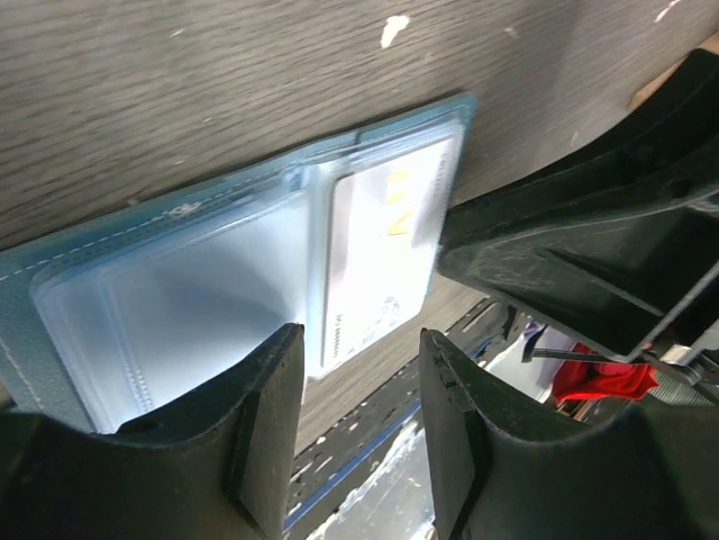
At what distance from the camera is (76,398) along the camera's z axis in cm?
11.6

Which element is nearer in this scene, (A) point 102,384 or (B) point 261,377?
(B) point 261,377

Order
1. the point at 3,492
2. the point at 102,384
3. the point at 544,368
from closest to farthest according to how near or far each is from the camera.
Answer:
the point at 3,492
the point at 102,384
the point at 544,368

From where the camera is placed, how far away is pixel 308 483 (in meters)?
0.27

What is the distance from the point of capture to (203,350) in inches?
5.43

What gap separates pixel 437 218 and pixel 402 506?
1.263 feet

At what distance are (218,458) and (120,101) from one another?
0.07m

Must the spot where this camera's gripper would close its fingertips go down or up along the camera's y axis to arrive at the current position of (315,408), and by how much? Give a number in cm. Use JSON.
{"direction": "down", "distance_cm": 4.6}

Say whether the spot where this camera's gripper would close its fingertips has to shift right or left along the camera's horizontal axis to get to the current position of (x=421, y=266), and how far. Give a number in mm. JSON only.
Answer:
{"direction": "right", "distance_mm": 26}

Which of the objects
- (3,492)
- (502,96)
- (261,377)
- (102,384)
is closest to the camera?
(3,492)

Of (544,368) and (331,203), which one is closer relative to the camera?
(331,203)

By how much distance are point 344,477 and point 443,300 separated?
12.9 cm

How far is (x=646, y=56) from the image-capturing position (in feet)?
0.95

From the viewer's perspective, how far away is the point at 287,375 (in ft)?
0.38

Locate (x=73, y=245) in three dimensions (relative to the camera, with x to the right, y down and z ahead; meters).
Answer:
(-0.059, -0.005, 0.100)

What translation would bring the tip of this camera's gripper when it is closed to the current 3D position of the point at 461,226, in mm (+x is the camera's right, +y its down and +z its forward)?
(40, -36, 41)

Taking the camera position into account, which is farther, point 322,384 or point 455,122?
point 322,384

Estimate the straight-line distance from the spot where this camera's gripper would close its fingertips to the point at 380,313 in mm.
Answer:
53

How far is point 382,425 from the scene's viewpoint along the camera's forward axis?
0.31 m

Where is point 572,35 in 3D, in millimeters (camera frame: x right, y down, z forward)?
(92, -102, 208)

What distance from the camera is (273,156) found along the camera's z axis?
128 mm

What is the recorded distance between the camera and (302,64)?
0.389 ft

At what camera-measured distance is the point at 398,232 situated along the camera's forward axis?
0.18 m

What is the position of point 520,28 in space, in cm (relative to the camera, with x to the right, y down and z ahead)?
(5.9, -8.9, 17.7)

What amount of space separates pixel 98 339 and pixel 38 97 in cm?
5.4

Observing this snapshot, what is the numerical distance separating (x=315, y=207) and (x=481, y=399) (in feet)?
0.26

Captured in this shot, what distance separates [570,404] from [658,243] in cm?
73.9
